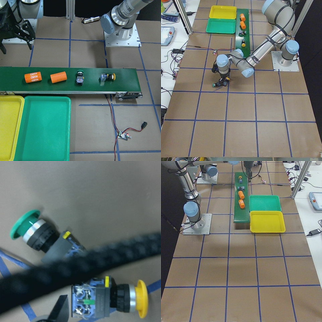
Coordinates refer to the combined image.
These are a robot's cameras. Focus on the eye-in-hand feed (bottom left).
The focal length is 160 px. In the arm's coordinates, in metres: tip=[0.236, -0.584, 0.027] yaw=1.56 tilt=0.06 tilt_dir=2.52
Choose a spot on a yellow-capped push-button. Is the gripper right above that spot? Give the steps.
Yellow-capped push-button: at (110, 298)
Going straight down, the gripper lands at: (114, 297)
Offset right in the picture ≈ -0.005 m
Offset up in the picture ≈ 0.001 m
Picture right, in the arm's axes = (cos(yaw), sin(yaw)) = (cos(1.56), sin(1.56)) = (0.011, 1.000)
Picture up, in the arm's axes = (-sin(yaw), cos(yaw)) = (-1.000, 0.011)
Move = offset right × picture right + offset up × picture up = -0.005 × (0.011, 1.000) + 0.001 × (-1.000, 0.011) = (-0.001, -0.005) m
New position = tip + move = (0.236, -0.584) + (-0.001, -0.005) = (0.235, -0.589) m
Length of the move = √((-0.001)² + (-0.005)²) = 0.005 m
Lined up (within 0.02 m)? 0.005 < 0.02, so yes
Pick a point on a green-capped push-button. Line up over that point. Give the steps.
Green-capped push-button: at (38, 236)
Going straight down, the gripper lands at: (114, 297)
Offset right in the picture ≈ -0.074 m
Offset up in the picture ≈ 0.065 m
Picture right, in the arm's axes = (cos(yaw), sin(yaw)) = (cos(1.56), sin(1.56)) = (0.011, 1.000)
Picture up, in the arm's axes = (-sin(yaw), cos(yaw)) = (-1.000, 0.011)
Move = offset right × picture right + offset up × picture up = -0.074 × (0.011, 1.000) + 0.065 × (-1.000, 0.011) = (-0.066, -0.073) m
New position = tip + move = (0.236, -0.584) + (-0.066, -0.073) = (0.170, -0.657) m
Length of the move = √((-0.066)² + (-0.073)²) = 0.098 m
Already lined up (within 0.02 m)? 0.098 ≥ 0.02, so no
